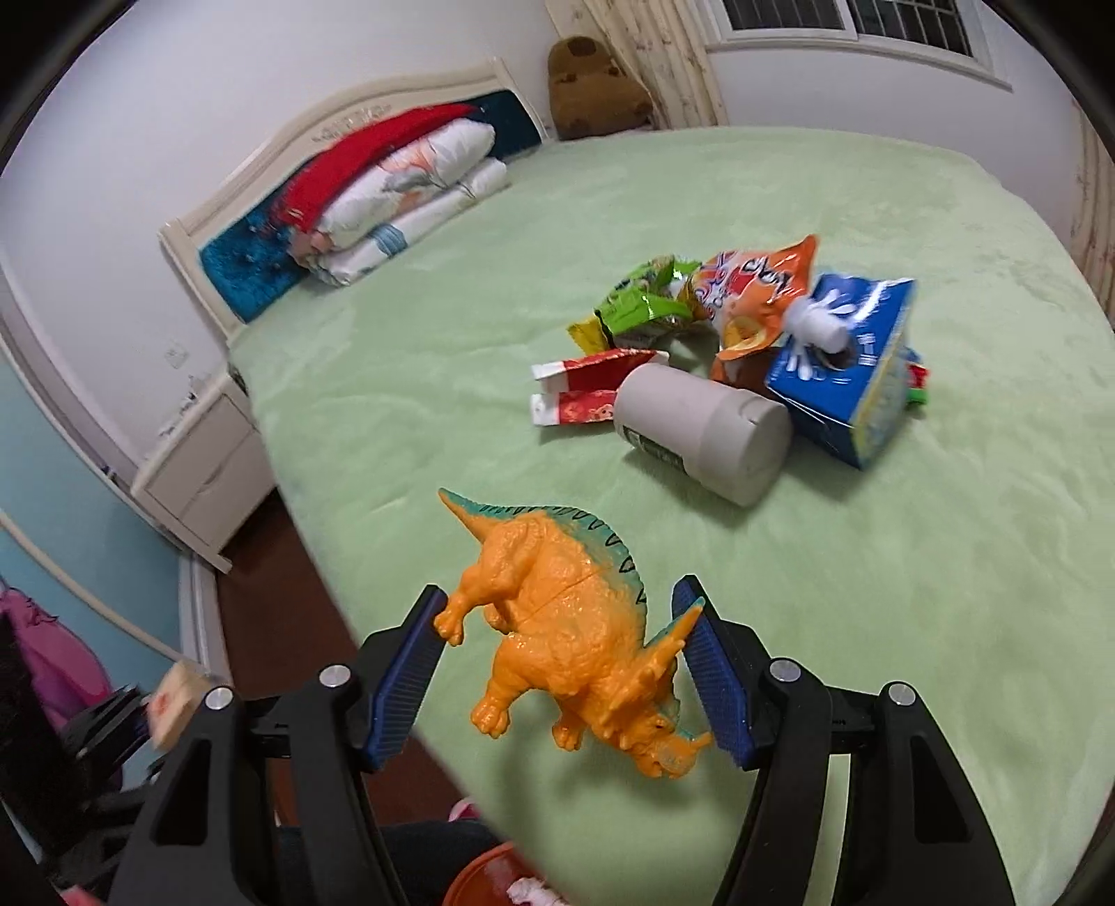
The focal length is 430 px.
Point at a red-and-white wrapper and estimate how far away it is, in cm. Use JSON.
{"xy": [605, 369], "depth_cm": 24.9}
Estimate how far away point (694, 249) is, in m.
0.393
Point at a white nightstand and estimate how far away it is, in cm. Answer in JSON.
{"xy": [207, 473], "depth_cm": 105.8}
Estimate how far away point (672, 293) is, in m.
0.286
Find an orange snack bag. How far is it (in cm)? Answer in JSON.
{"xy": [745, 290], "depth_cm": 18.1}
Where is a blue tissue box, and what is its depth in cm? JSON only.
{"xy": [845, 401], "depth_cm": 14.6}
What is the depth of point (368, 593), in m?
0.247
